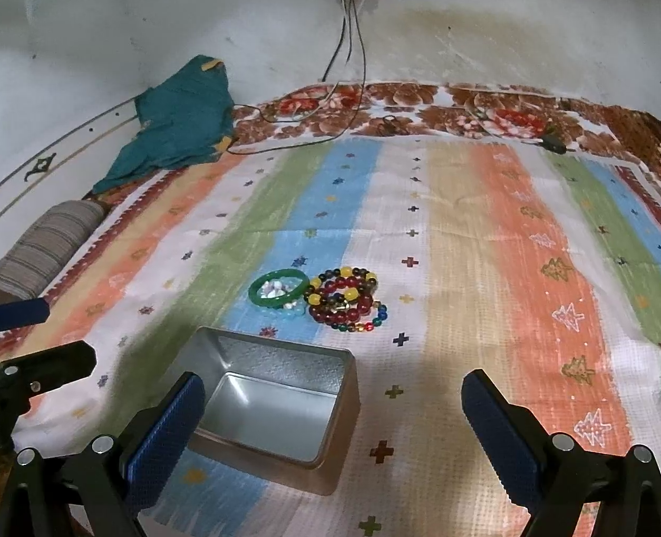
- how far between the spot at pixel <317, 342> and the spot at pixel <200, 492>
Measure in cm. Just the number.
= 18.3
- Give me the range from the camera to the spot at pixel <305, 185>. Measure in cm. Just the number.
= 58.6
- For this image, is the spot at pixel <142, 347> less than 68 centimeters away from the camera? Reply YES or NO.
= YES.
